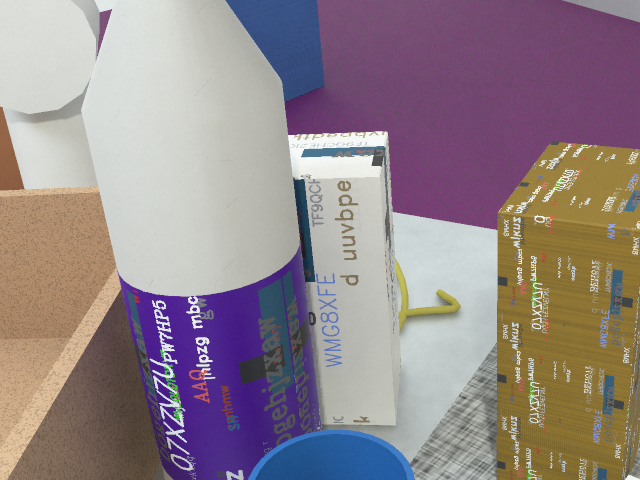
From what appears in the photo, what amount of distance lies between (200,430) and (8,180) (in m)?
0.64

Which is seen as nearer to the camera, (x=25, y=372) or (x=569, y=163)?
(x=569, y=163)

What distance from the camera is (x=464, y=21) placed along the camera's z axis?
4383 mm

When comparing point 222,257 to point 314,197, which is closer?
point 222,257

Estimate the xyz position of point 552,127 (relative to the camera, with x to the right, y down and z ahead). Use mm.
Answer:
(796, -385, 2928)

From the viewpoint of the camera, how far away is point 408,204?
2.48 metres

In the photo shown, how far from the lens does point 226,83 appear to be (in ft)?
1.13

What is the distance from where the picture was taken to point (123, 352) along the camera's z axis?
45.7 cm

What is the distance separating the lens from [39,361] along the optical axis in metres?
0.61

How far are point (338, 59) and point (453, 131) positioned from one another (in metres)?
1.14

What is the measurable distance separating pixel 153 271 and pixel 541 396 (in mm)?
204

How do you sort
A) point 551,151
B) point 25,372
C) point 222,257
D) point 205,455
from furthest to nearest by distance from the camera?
point 25,372
point 551,151
point 205,455
point 222,257

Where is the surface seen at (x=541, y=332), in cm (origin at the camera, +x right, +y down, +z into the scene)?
(10.7, 4.5, 41.4)

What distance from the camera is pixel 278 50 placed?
3348 mm

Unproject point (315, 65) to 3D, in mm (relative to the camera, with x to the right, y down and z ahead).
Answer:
(-19, -718, 3523)

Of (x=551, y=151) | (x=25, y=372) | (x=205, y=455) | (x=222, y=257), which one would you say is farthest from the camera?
(x=25, y=372)

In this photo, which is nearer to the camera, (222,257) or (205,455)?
(222,257)

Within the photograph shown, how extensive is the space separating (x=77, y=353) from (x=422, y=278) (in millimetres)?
336

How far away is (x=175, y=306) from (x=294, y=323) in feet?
0.20

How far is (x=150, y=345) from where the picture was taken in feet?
1.30

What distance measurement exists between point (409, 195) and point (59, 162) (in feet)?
6.15

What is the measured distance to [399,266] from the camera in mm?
688

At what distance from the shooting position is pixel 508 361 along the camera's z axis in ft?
1.41
